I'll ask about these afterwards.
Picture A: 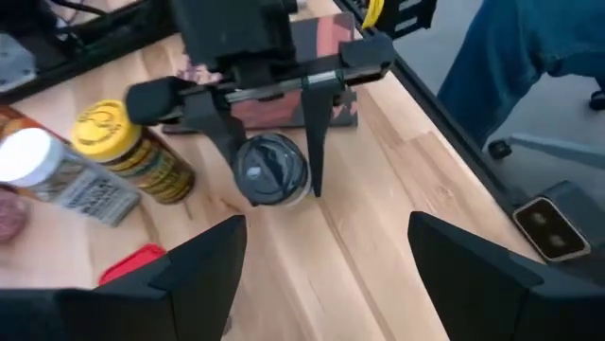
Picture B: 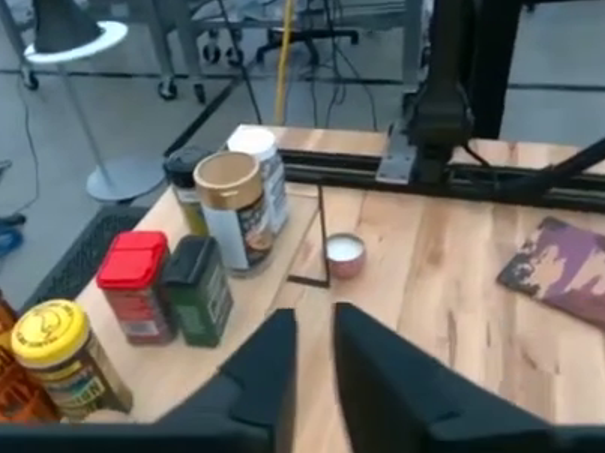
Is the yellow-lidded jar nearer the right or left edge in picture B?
Left

